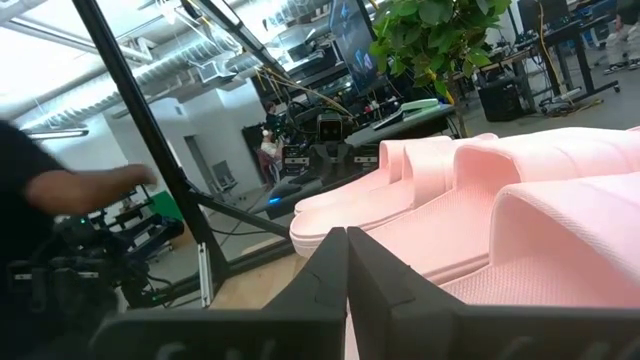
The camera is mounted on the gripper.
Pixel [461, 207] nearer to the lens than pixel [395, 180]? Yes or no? Yes
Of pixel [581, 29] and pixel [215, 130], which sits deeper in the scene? Pixel [215, 130]
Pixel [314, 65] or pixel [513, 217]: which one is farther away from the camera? Pixel [314, 65]
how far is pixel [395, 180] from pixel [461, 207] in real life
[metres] Roughly 0.14 metres
